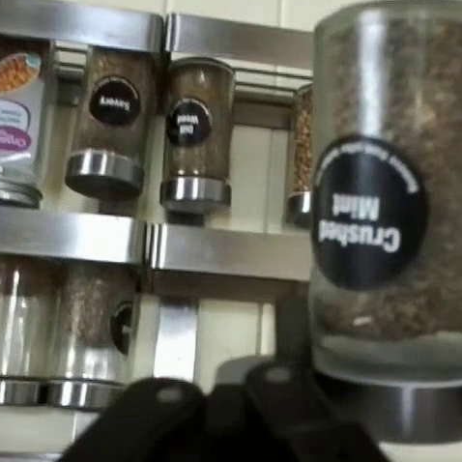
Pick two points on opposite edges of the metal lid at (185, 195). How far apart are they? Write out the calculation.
True size ≈ 4.1 cm
Edges: (160, 195), (230, 195)
Size in pixels = 230 - 160 = 70 px
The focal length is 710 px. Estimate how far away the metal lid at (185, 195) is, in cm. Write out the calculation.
Distance from the camera = focal length · true size / size in pixels = 710 · 4.1 / 70 = 41.6 cm
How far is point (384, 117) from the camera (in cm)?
14.1
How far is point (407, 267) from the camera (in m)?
0.144
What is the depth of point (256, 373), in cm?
12.7
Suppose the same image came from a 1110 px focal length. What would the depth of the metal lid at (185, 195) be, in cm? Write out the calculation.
Distance from the camera = focal length · true size / size in pixels = 1110 · 4.1 / 70 = 65.0 cm
